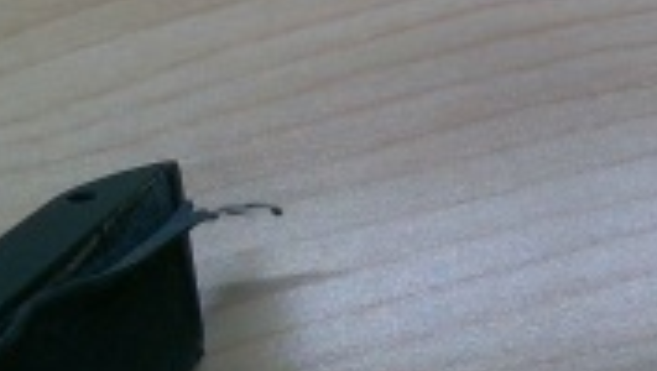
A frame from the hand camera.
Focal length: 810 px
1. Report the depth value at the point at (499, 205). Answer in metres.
0.103 m
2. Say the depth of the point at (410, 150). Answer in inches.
4.3 in
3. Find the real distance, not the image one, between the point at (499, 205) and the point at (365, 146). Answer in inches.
0.8 in
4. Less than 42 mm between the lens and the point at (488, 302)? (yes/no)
No
